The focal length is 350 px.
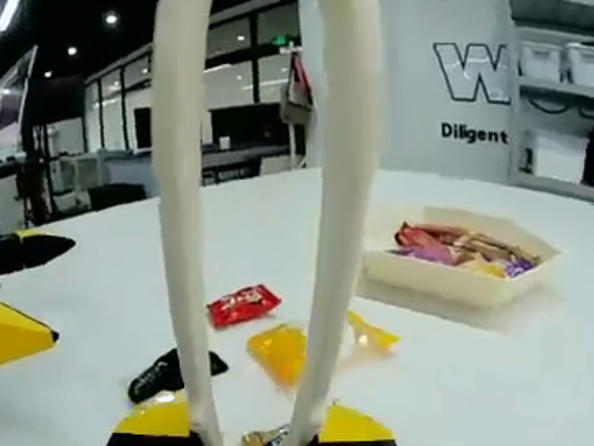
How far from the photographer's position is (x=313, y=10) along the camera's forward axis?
2.502 meters

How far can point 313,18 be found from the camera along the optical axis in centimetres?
252.1

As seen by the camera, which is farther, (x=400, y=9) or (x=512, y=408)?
(x=400, y=9)

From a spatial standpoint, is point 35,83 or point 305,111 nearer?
point 35,83

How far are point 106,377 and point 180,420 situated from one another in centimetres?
10.4

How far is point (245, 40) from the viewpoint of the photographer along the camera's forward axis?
3.701 metres

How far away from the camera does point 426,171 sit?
259.7cm

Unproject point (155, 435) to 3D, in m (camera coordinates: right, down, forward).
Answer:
(-0.035, 0.055, 0.072)

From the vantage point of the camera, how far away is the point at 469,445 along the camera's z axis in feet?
0.377

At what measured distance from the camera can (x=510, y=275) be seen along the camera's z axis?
236 mm

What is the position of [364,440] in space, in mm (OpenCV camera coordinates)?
(20, 56, 77)

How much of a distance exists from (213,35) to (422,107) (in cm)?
285.2

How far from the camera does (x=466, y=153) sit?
2390 mm

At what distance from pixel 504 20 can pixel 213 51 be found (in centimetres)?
336.5

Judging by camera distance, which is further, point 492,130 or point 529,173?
point 492,130

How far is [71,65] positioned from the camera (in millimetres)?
4260

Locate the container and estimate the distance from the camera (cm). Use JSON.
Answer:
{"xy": [461, 257], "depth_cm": 24.7}

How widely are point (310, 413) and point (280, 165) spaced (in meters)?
2.669
